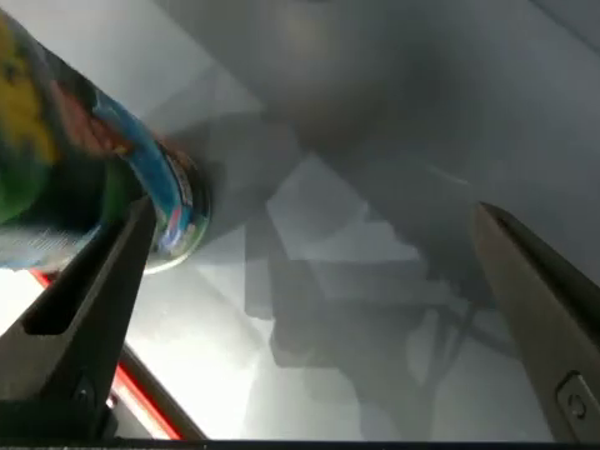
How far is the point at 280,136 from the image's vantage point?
0.23 meters

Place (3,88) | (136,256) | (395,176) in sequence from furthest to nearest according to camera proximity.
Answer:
(395,176), (136,256), (3,88)

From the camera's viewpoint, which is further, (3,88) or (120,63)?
(120,63)

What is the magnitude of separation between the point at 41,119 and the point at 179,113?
0.474 feet

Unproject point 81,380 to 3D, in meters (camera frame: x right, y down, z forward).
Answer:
(-0.041, 0.029, 0.075)

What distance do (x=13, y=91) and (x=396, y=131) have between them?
192 millimetres

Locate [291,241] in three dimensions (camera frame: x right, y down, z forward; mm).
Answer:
(-5, 9, 221)

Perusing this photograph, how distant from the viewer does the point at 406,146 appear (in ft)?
0.77

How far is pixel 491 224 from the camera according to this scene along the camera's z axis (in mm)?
112

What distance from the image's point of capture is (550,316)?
0.09 meters

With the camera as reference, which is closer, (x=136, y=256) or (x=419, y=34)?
(x=136, y=256)

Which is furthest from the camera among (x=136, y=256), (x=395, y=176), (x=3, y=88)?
(x=395, y=176)

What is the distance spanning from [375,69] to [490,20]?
78 mm

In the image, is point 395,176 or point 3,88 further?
point 395,176

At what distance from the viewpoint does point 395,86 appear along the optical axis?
0.24 metres

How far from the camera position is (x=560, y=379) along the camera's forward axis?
8.4 centimetres

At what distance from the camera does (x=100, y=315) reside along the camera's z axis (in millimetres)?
83

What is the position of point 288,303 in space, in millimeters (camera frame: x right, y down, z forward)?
(-7, 41, 215)

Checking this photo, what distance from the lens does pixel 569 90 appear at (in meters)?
0.24

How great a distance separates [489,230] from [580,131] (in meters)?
0.17

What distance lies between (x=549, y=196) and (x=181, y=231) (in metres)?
0.20

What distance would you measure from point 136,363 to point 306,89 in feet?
0.58

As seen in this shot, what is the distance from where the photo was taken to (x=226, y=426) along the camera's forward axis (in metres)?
0.20
